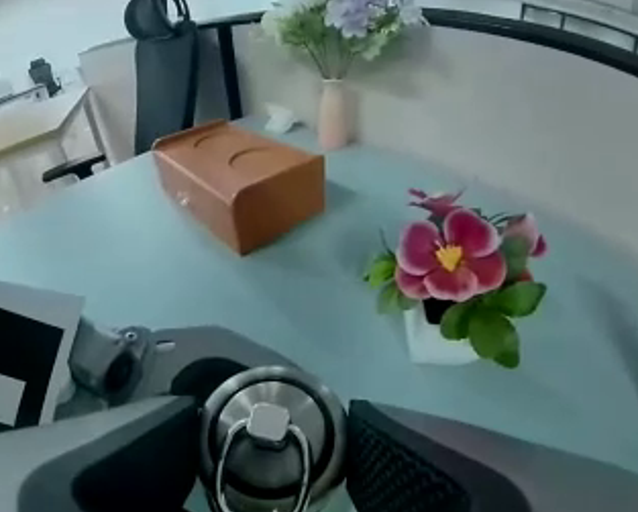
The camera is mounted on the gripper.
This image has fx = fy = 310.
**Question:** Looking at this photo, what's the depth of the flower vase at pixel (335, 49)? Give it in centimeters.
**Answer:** 47.4 cm

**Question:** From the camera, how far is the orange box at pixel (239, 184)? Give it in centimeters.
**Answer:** 32.4 cm

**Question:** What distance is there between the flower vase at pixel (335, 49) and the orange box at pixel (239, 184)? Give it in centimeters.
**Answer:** 33.7 cm

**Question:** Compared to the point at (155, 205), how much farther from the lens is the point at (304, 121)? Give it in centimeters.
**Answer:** 25.0 cm

